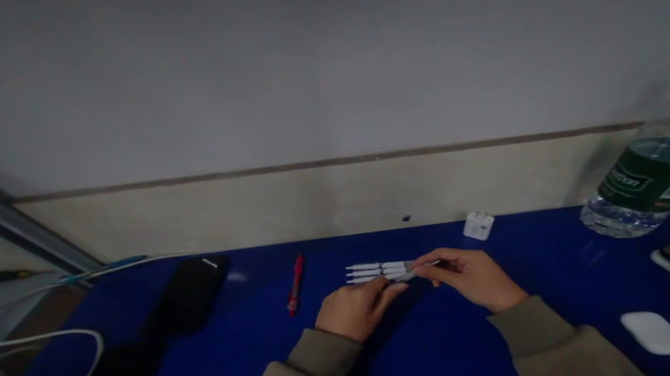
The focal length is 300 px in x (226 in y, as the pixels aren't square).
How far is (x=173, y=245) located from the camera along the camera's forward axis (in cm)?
58.0

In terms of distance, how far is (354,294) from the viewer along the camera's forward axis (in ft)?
1.062

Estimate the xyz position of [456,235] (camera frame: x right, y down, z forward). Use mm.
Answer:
(218, 111, 512)

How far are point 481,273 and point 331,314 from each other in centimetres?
18.2

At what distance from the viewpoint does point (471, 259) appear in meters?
0.329

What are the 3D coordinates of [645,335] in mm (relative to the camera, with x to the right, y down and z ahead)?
(345, 215, 273)

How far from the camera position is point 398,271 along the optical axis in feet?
1.423

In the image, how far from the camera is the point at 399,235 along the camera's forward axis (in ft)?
1.744

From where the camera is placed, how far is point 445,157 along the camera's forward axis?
47.6 centimetres

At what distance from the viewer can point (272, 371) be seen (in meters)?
0.281

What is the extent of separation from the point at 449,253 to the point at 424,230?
0.193m

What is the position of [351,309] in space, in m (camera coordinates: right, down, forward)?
(0.018, 0.177, 0.313)

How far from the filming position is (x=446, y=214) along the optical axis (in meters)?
0.531

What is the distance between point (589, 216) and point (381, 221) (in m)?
0.347

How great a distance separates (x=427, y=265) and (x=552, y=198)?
350 millimetres

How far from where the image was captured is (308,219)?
55.0 cm
